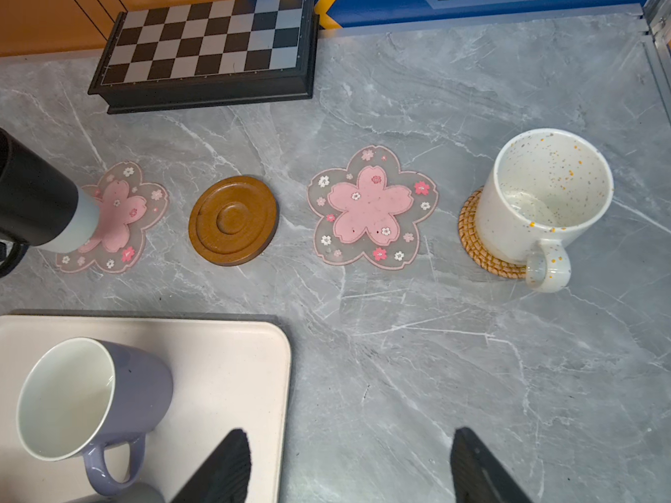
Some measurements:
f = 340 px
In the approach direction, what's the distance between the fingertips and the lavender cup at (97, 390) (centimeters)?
Roughly 18.5 cm
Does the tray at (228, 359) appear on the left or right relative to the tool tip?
Left
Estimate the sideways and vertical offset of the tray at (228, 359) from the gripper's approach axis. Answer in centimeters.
Left: 12.3 cm, down: 16.5 cm
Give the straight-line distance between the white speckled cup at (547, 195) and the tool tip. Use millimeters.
Roughly 340 mm
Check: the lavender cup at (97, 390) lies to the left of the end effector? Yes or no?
Yes
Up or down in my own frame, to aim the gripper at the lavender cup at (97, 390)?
Down
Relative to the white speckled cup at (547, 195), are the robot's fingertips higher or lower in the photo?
Lower
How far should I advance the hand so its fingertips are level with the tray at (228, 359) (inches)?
Roughly 8.2 in
